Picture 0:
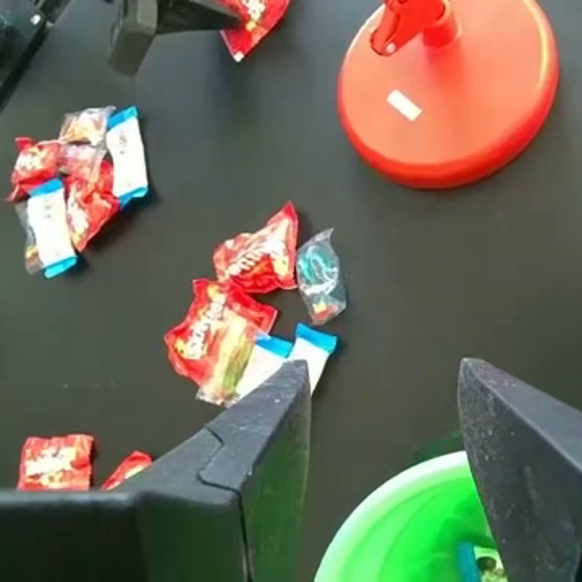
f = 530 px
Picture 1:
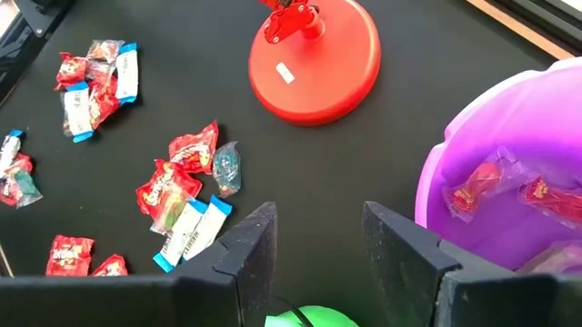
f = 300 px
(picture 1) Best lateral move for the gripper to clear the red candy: right.
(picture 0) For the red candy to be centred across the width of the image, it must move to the right.
